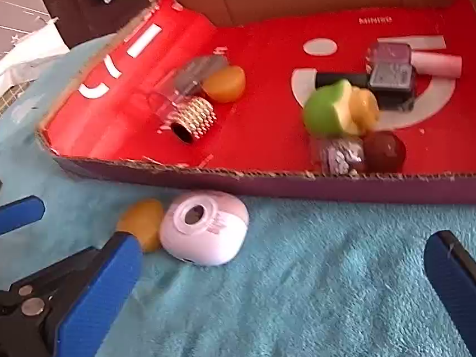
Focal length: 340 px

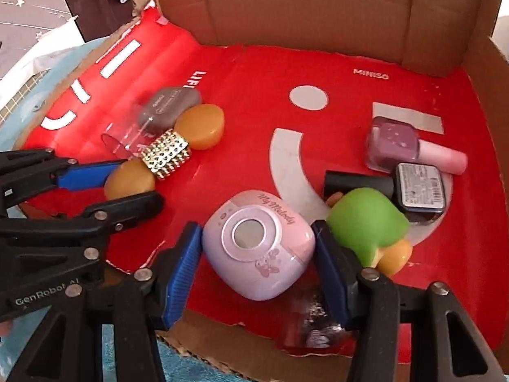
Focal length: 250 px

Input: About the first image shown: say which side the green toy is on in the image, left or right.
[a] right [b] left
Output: [a] right
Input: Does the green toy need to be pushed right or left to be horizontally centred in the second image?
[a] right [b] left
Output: [b] left
